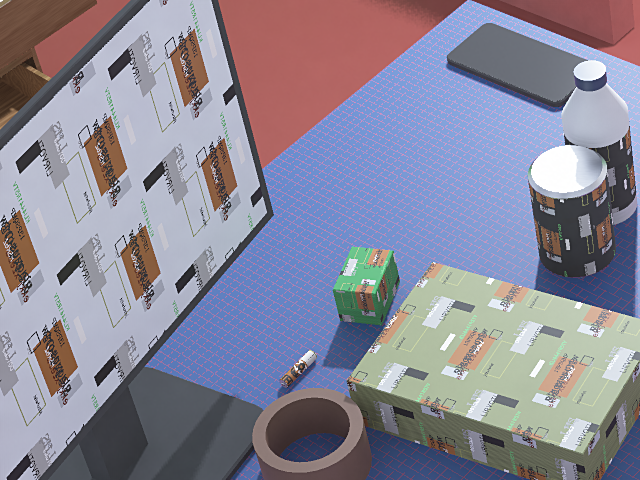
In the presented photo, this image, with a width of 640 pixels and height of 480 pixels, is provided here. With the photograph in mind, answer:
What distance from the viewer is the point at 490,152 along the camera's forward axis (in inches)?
83.68

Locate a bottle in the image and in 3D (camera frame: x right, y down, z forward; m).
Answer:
[603, 132], at (0.266, -0.101, 1.935)

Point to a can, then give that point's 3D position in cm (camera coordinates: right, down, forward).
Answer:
[572,211], at (23.3, -2.6, 190.6)

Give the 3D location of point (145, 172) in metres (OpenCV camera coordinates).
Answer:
(-0.149, -0.058, 1.765)

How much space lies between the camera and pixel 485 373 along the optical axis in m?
1.818

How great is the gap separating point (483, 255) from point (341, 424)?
259mm

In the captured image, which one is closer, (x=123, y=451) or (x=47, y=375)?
(x=47, y=375)

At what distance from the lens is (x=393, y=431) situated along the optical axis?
185.8cm

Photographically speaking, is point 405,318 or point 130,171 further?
point 405,318

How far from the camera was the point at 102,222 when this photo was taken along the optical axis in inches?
68.16

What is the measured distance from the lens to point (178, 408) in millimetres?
1922

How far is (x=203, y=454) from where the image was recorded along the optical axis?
187.4 centimetres

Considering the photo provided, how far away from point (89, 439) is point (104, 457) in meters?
0.024

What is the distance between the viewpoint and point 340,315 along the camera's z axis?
1.977m

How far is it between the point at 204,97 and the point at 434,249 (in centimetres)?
33.7

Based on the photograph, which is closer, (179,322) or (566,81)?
(179,322)

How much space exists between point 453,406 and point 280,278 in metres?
0.310

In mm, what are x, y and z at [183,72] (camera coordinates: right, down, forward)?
(-117, -144, 1775)

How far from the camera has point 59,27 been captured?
10.292ft
